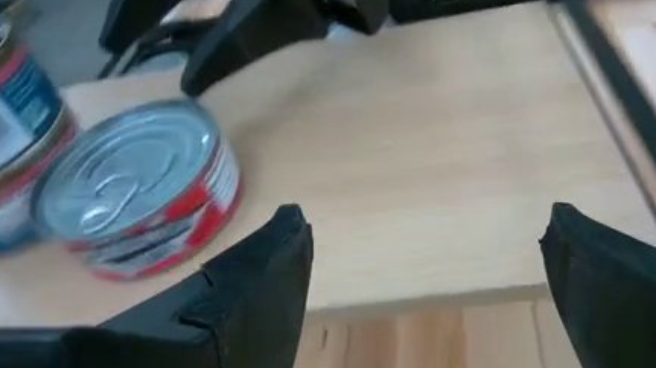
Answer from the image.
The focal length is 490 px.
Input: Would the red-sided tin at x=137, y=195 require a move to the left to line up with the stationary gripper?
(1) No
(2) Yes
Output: 1
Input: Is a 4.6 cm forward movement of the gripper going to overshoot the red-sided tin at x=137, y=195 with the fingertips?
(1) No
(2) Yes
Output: 1
